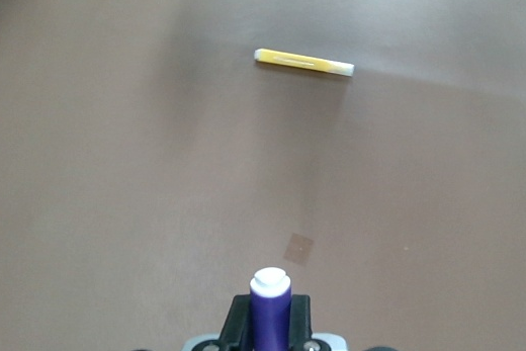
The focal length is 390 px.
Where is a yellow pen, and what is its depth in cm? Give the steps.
Location: (303, 62)
Opposite edges: (254, 54), (353, 70)
Apparent size = √((353 − 254)² + (70 − 54)²) = 100 px
Actual size ≈ 13.7 cm
Distance from the camera = focal length × actual size ÷ apparent size = 390 × 13.7 ÷ 100 = 53.4 cm
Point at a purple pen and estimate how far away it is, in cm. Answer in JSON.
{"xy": [271, 323], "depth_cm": 14.4}
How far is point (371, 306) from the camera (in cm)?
38.2
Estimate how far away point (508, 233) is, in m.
0.450
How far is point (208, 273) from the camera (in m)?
0.375
